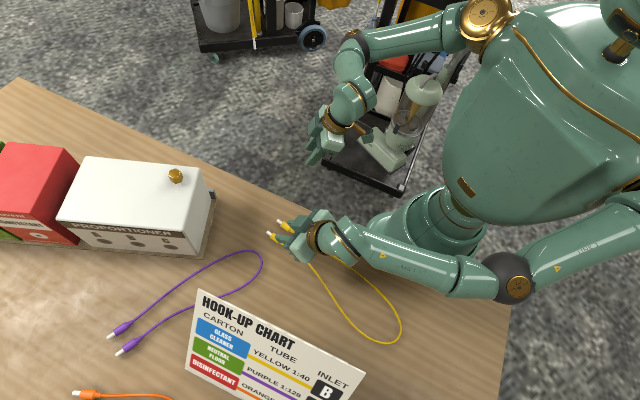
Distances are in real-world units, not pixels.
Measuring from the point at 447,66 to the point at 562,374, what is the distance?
152.8cm

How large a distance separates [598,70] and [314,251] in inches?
22.79

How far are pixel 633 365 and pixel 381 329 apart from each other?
67.98 inches

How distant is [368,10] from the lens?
276.8 cm

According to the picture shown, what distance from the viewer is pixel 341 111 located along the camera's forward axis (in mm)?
685

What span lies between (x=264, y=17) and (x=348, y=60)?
6.222ft

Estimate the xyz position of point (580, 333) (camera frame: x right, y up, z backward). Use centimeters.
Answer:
(130.9, -67.1, -168.3)

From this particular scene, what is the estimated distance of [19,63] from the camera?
6.896ft

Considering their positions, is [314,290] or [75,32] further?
[75,32]

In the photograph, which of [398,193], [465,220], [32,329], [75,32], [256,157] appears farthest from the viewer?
[75,32]

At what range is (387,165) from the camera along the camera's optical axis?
181.8cm

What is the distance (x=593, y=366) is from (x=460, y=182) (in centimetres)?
146.8

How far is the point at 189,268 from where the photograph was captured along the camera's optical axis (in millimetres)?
775

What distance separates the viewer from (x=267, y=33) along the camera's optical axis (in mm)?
2218

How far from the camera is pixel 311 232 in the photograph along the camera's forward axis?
2.103 feet

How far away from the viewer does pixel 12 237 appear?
2.408 feet

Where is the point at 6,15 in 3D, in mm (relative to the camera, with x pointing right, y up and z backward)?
(-2140, 1260, -2286)

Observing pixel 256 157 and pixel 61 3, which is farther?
pixel 61 3

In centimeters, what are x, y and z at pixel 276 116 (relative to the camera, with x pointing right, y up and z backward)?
(-27.7, 53.1, -212.9)

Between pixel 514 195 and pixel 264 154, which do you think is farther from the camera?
pixel 264 154

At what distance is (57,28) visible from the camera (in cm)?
228.1

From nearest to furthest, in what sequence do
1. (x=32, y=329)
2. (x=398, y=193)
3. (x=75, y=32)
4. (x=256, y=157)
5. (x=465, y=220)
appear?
(x=32, y=329) → (x=465, y=220) → (x=398, y=193) → (x=256, y=157) → (x=75, y=32)

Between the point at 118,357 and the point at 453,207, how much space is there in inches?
38.35
